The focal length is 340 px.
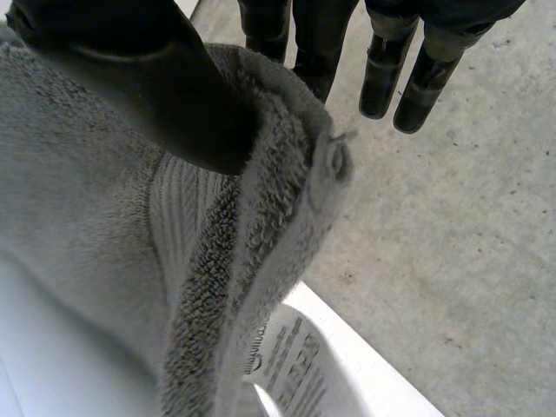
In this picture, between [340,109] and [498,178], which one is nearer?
[498,178]

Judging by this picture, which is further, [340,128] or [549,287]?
[340,128]

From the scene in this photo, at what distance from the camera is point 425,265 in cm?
61.6

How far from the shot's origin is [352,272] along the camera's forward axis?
684 mm

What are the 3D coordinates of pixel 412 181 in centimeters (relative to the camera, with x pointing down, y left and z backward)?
(-4.6, -25.6, -63.8)

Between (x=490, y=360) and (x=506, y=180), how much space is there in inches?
11.72

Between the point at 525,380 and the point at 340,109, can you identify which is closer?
the point at 525,380

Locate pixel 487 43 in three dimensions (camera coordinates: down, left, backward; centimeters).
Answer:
(-28.1, -37.0, -58.8)

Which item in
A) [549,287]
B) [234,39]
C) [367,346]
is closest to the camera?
[549,287]

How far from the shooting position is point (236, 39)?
0.88 m

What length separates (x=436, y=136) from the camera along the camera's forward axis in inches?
24.46

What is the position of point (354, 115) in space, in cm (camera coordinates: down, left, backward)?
(-18.5, -16.3, -70.6)

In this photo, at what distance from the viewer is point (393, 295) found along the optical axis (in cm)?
64.1

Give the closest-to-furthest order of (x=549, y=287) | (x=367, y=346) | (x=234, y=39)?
(x=549, y=287), (x=367, y=346), (x=234, y=39)

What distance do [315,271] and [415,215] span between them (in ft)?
0.76

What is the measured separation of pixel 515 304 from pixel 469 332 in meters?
0.09

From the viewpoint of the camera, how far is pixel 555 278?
0.52m

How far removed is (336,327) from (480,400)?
0.26 m

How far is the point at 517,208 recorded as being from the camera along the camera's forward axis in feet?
1.80

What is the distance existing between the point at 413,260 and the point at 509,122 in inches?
11.10

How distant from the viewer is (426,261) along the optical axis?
61.5cm

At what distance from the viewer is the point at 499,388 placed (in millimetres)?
545

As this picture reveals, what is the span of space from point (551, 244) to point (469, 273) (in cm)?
12.3
